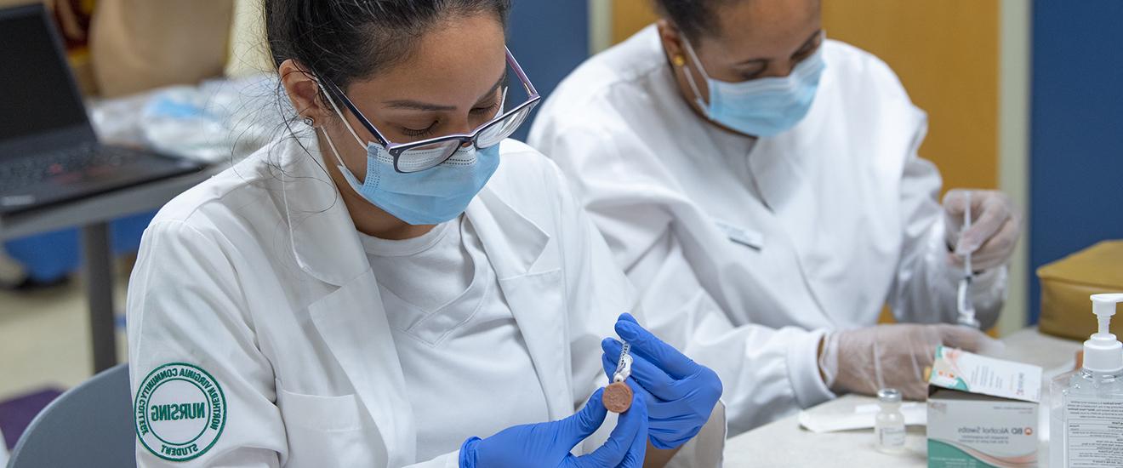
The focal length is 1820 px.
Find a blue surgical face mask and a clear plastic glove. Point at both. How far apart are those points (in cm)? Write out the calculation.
Blue surgical face mask: at (422, 185), depth ≈ 143.0 cm
Clear plastic glove: at (893, 355), depth ≈ 167.5 cm
Difference across the image ≈ 43.9 cm
Depth difference = 167.5 − 143.0 = 24.5 cm
Total distance = √(difference across the image² + depth difference²) = √(43.9² + 24.5²) = 50.3 cm
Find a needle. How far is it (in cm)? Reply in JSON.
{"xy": [967, 278], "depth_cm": 183.9}
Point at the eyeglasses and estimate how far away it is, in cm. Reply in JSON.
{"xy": [449, 141], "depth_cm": 140.7}
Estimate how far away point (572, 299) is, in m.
1.581
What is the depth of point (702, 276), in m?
1.821
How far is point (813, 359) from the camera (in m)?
1.710
